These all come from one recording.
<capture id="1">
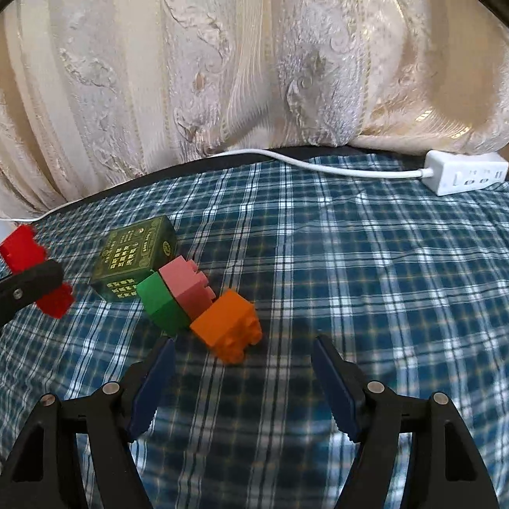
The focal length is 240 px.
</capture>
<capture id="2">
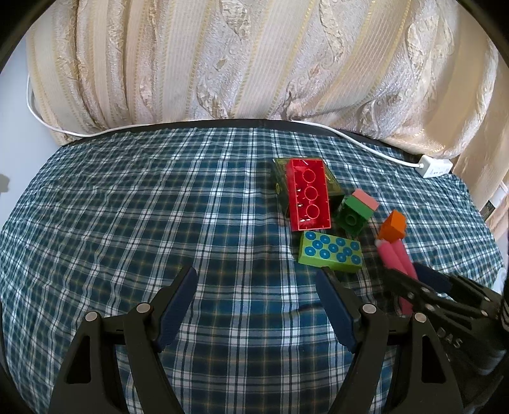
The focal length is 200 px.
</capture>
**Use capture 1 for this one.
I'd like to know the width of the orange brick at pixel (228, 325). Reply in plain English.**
Something like 1.3 inches.

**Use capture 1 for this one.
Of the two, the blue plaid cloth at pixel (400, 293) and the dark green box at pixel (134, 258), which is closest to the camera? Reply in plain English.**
The blue plaid cloth sits closer.

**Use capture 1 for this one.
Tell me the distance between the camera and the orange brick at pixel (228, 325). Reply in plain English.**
Estimated at 4.8 inches.

